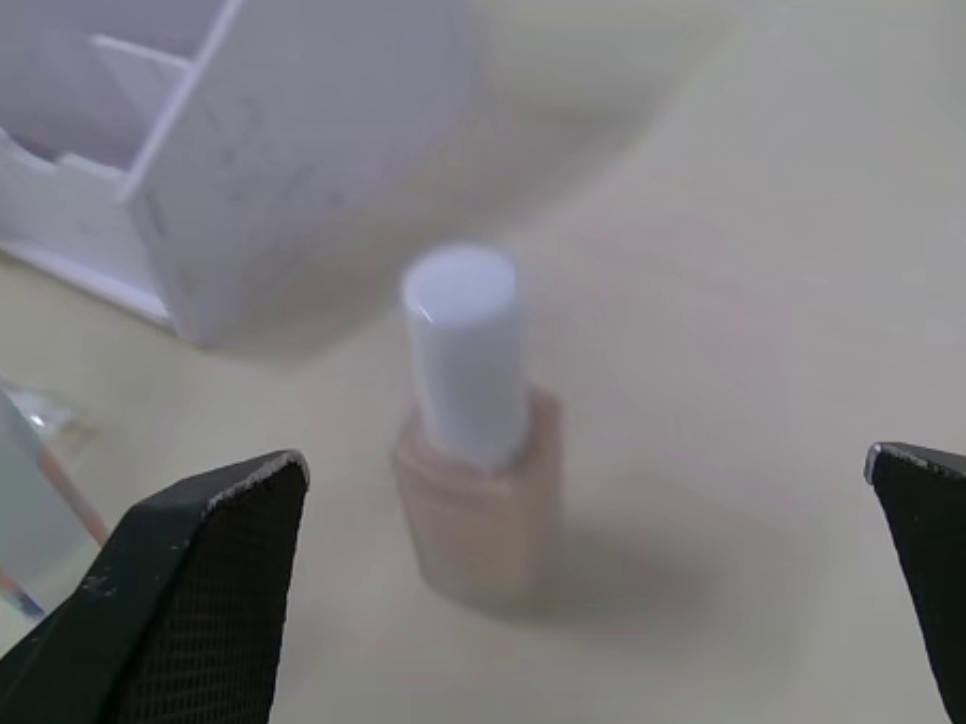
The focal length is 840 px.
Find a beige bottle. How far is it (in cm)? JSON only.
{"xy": [479, 449], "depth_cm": 18.7}
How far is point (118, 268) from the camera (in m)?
0.309
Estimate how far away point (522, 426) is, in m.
0.189
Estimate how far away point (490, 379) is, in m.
0.172
